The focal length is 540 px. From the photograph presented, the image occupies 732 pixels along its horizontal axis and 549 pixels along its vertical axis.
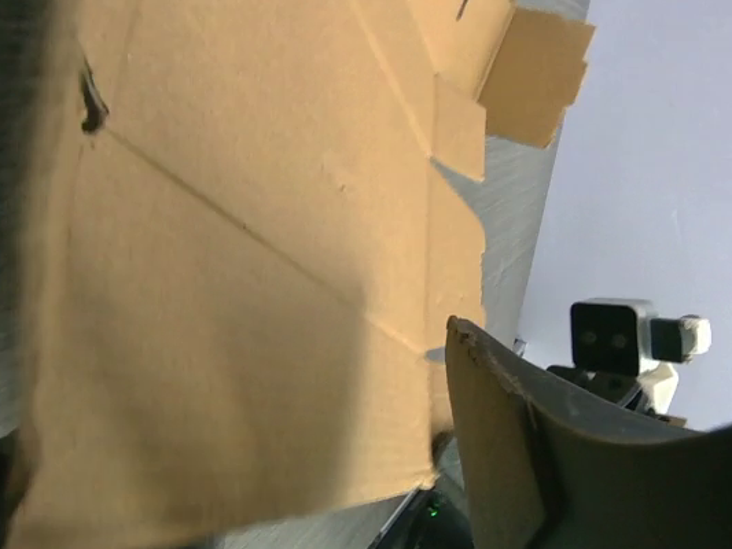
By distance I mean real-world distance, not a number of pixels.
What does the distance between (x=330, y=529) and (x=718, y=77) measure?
52.1 cm

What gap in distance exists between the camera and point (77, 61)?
107 millimetres

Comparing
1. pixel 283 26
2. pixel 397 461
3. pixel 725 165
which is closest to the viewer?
pixel 283 26

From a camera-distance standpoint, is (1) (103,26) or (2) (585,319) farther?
(2) (585,319)

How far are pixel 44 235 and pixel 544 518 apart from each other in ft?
0.331

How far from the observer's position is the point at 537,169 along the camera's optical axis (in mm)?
506

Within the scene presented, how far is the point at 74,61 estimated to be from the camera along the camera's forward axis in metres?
0.107

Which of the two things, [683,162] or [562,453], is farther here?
[683,162]

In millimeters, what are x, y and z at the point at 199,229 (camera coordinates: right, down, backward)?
(-39, -11, -127)

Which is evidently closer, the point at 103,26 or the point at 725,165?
the point at 103,26

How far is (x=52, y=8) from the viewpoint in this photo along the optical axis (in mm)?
108

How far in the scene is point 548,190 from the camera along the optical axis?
1.878 feet

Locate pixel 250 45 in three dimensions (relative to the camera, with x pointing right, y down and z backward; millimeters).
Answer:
(-30, -60, -140)

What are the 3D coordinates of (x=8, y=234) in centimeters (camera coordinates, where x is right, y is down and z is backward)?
(-7.6, -0.9, -11.3)

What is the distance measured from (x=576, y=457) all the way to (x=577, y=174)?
1.889ft

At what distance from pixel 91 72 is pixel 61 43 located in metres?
0.011

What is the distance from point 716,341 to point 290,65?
58.8 centimetres

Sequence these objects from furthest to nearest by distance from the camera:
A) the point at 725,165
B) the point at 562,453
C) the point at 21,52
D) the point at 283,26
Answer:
the point at 725,165
the point at 283,26
the point at 21,52
the point at 562,453

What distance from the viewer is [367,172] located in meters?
0.193

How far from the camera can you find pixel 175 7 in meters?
0.120

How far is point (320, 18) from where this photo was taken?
16.5 centimetres

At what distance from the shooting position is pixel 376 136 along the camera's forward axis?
19.9cm

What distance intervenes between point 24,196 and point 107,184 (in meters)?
0.021
